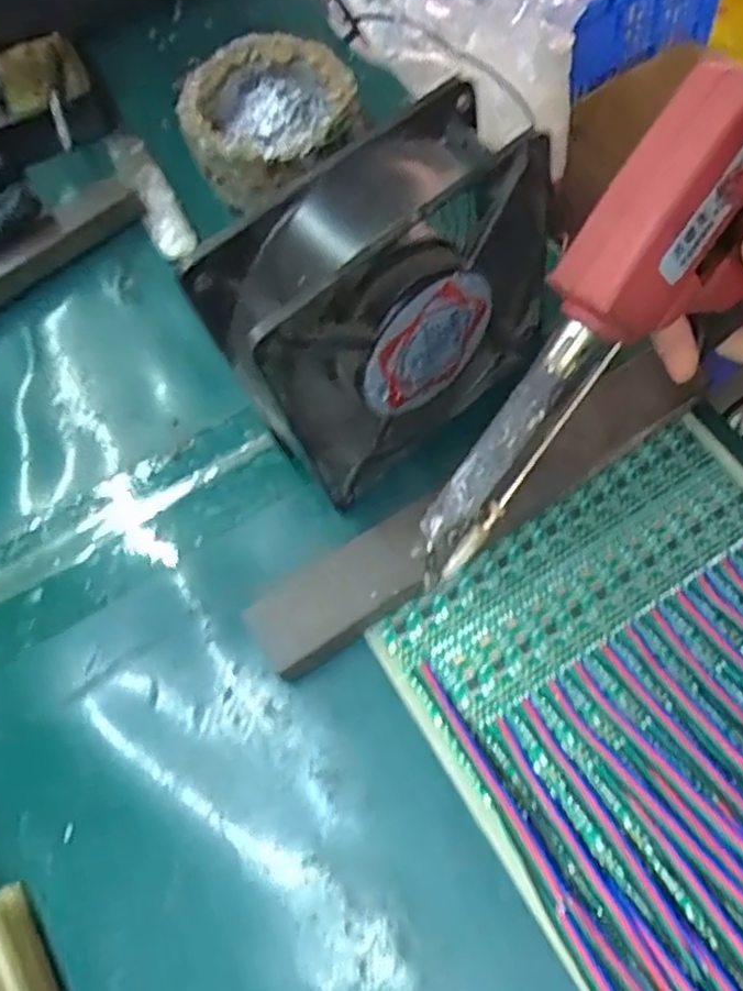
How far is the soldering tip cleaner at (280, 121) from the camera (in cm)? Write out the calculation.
Opposite edges: (196, 165), (346, 64)
Real size ≈ 9.3 cm
Apparent size = sqrt((346 - 196)^2 + (165 - 64)^2) = 181 px
Focal length ≈ 740 px
Distance from the camera = focal length * real size / apparent size = 740 * 9.3 / 181 = 38.0 cm
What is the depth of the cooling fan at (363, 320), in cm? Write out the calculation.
Opposite edges: (231, 364), (550, 141)
Real size ≈ 14.4 cm
Apparent size = sqrt((550 - 231)^2 + (364 - 141)^2) = 389 px
Distance from the camera = focal length * real size / apparent size = 740 * 14.4 / 389 = 27.4 cm
